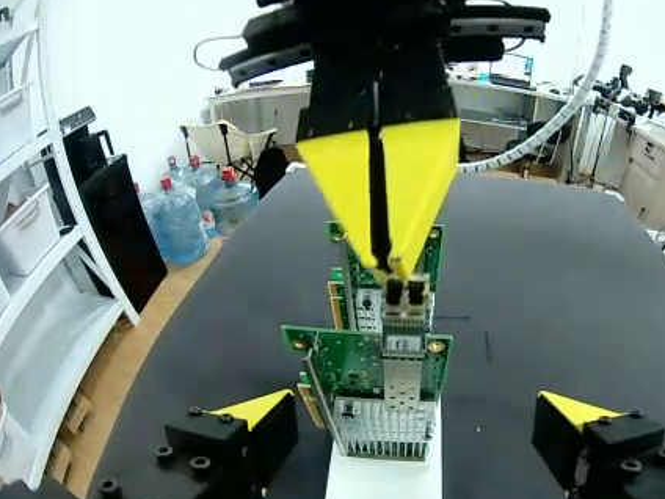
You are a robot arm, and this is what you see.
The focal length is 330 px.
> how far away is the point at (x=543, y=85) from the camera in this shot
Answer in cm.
The depth is 198.4 centimetres.
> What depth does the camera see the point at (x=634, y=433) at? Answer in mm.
The camera is 43 millimetres from the point at (x=634, y=433).
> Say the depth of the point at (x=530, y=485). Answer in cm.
Approximately 15.8 centimetres.
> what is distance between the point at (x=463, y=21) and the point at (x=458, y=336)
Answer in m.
The distance is about 0.262 metres.
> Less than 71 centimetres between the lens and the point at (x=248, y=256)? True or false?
true
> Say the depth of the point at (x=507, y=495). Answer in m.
I'd say 0.158 metres.
